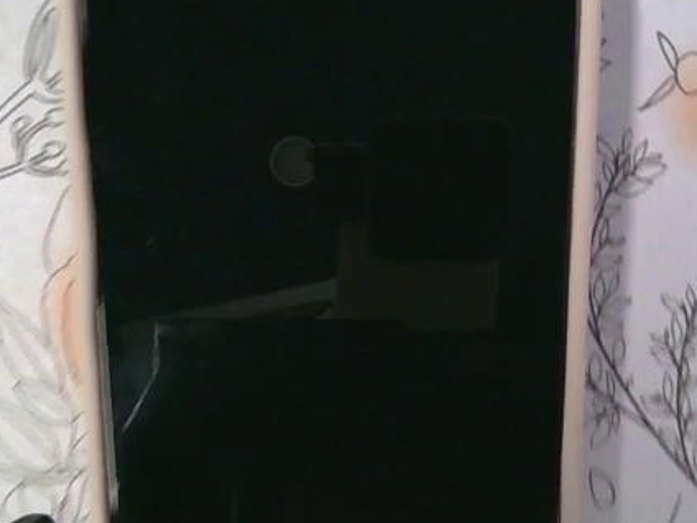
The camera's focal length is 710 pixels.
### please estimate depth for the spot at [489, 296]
I'd estimate 10.6cm.

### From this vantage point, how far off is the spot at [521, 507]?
Maybe 11.1cm.

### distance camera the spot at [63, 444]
It's roughly 12.2cm from the lens.

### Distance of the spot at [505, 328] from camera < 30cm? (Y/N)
Y

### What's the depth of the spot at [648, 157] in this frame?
Approximately 10.9cm.

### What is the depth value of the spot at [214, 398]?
It's roughly 11.3cm from the lens.

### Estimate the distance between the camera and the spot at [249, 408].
It's roughly 11.2cm from the lens.

